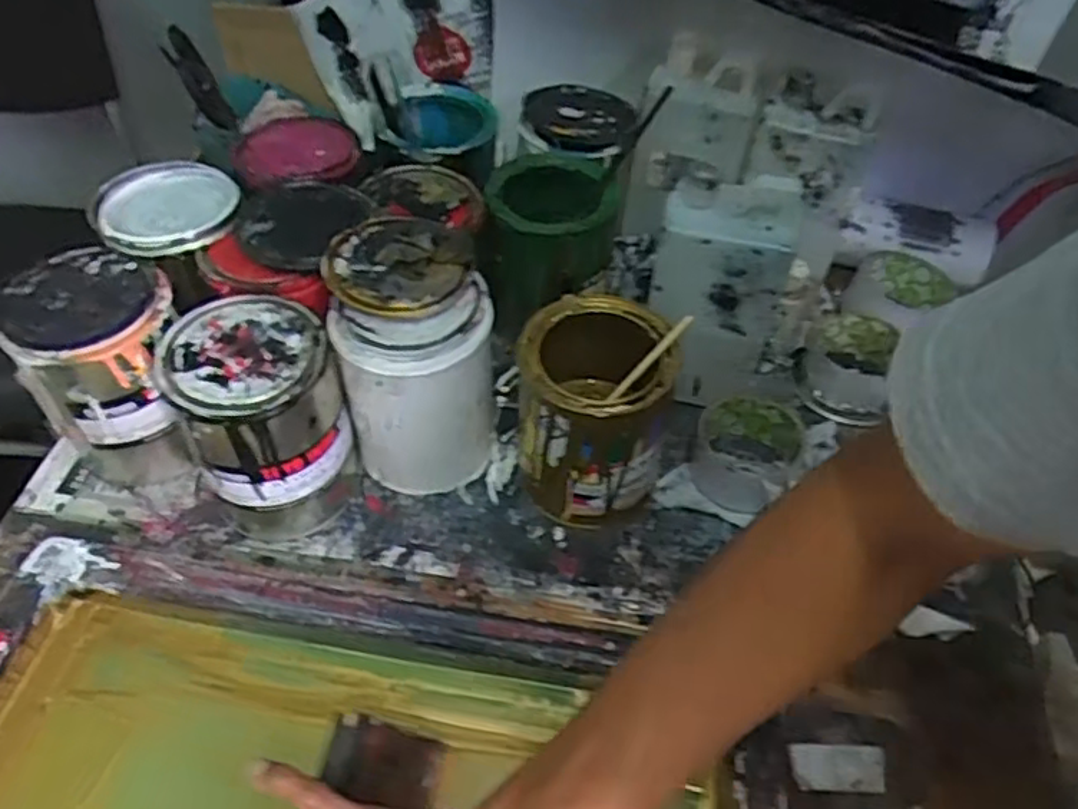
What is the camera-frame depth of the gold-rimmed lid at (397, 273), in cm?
55.2
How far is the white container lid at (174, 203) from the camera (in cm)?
61.6
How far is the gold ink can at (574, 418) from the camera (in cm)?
59.3
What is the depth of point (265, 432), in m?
0.527
